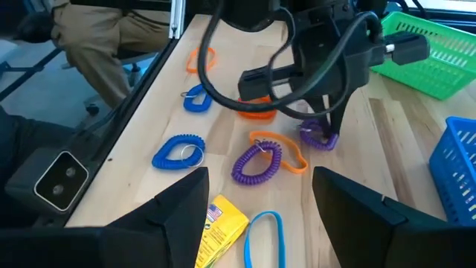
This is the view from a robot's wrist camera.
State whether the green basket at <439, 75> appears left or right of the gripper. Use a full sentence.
In the photo, the green basket at <439, 75> is found to the right of the gripper.
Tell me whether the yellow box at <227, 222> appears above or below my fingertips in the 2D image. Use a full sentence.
In the 2D image, the yellow box at <227, 222> is below the fingertips.
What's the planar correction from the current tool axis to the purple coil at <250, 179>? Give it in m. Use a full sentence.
The gripper should go 0.004 m to the left and 0.074 m down.
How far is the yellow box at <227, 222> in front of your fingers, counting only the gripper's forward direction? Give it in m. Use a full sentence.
The gripper's remaining advance to be level with the yellow box at <227, 222> is 0.075 m.
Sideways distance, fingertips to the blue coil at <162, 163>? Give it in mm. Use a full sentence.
The off-center distance of the blue coil at <162, 163> from the gripper centerline is 97 mm to the left.
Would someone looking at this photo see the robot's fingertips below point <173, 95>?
Yes.
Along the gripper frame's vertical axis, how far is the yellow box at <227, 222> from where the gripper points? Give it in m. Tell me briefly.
Move 0.092 m down.
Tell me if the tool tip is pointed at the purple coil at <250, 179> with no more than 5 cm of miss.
no
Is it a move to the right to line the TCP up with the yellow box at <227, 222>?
no
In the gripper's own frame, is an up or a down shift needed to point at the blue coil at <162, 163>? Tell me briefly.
It's down.
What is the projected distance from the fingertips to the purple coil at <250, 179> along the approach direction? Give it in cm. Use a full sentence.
Counting only the direction the gripper points, the purple coil at <250, 179> is ahead of the jaw tips by 11.8 cm.
